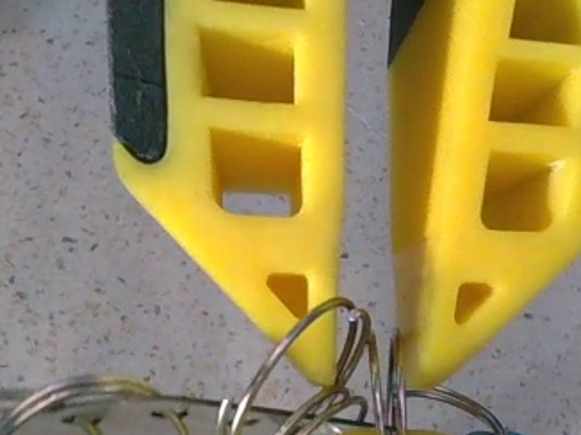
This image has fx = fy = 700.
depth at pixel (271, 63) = 8.3 cm
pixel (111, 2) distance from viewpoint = 7.8 cm
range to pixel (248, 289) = 8.5 cm
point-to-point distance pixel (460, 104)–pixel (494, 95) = 0.8 cm
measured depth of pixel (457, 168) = 8.3 cm
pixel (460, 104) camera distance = 8.2 cm
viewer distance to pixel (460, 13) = 8.1 cm
